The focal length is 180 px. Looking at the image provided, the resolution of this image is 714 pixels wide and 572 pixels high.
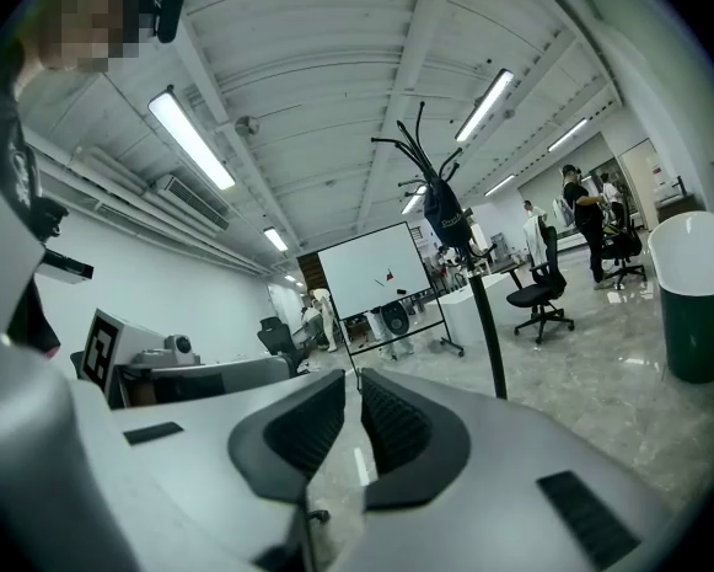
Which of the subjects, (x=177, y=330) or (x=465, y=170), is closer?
(x=177, y=330)

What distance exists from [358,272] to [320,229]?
9.169ft

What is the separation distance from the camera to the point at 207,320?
94.97 inches

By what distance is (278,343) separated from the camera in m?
2.552

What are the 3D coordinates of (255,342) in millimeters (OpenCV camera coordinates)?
(-2262, 1280, 3734)

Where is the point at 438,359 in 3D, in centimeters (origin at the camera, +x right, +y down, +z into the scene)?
(98.4, 89.5, 208.9)

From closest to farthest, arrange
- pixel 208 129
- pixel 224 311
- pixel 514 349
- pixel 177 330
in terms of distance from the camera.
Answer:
1. pixel 208 129
2. pixel 514 349
3. pixel 177 330
4. pixel 224 311

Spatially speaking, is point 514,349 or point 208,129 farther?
point 514,349

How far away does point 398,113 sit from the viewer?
1.591 m

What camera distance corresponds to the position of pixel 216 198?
201.8 cm

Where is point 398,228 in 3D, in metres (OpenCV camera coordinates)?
(0.529, -0.724, 2.251)

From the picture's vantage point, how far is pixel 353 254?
227.0 centimetres

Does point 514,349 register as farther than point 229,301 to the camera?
No

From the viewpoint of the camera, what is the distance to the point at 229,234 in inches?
118.30

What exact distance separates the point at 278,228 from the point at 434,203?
3658 millimetres

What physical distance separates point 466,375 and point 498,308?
1.202m

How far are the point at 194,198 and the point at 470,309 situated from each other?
3631 millimetres

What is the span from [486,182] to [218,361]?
724.4cm

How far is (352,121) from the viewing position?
1.725 meters

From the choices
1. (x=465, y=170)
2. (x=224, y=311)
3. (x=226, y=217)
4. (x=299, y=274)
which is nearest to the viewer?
(x=226, y=217)

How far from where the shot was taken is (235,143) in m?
1.254

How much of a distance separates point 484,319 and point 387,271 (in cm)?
158.7

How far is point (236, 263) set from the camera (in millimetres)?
3703
